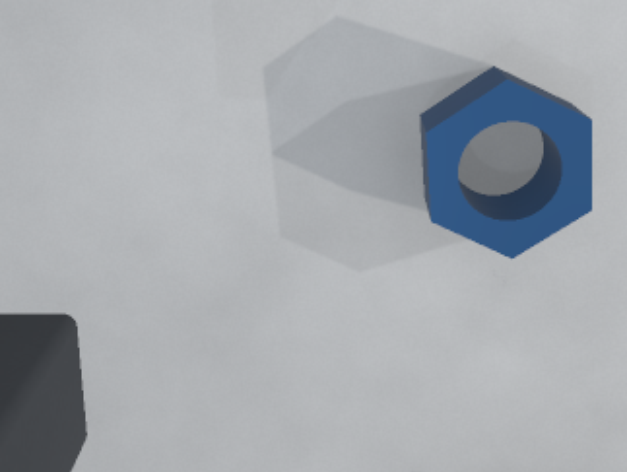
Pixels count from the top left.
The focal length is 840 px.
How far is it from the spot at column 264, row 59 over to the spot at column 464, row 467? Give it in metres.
0.132 m
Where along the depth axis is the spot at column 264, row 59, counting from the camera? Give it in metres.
0.212 m
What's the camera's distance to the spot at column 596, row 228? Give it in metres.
0.223 m
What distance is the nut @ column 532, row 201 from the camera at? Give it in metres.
0.208 m
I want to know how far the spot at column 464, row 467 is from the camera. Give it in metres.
0.250 m
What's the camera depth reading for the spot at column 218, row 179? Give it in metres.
0.223 m
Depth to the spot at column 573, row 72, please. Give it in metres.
0.209 m
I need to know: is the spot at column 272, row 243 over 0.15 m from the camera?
yes
